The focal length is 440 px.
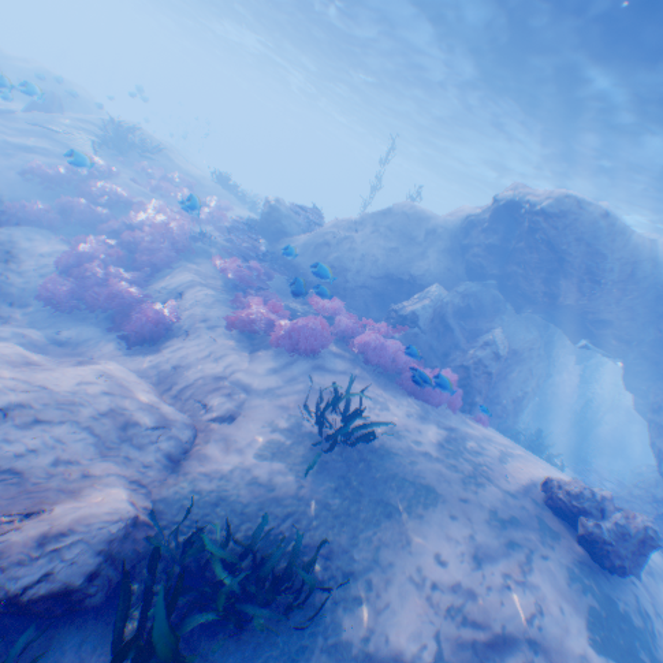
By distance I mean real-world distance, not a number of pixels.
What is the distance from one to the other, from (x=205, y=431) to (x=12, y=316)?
6.80 m

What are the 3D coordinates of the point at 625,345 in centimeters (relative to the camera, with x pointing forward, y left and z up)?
(1401, -987, -44)

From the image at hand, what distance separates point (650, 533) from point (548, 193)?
922 centimetres

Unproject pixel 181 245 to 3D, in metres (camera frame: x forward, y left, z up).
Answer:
(14.60, 4.87, 2.87)

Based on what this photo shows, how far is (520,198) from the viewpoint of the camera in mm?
12885

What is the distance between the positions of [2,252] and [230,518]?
11130mm

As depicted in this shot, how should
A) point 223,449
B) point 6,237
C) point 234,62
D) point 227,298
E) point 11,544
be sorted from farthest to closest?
point 234,62 → point 6,237 → point 227,298 → point 223,449 → point 11,544

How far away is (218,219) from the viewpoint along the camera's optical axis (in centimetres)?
1856

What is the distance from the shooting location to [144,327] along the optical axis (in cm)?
1071

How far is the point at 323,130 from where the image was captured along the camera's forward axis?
6713 centimetres

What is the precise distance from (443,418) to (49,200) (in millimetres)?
15237

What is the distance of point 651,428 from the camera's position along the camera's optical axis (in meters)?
13.9

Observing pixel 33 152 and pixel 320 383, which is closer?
pixel 320 383

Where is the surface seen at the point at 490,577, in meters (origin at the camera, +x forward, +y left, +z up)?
(6.10, -2.21, -3.38)

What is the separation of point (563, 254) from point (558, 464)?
685 cm

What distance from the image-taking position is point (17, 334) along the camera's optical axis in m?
10.1

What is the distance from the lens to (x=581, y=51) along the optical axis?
12630 mm

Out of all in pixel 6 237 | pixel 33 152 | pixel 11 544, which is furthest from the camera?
pixel 33 152

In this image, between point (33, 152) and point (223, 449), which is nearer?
point (223, 449)

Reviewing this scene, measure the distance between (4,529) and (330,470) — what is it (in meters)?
4.04

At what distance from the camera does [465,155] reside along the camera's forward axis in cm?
3268

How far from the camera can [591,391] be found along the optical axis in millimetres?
22344

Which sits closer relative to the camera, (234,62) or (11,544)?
(11,544)
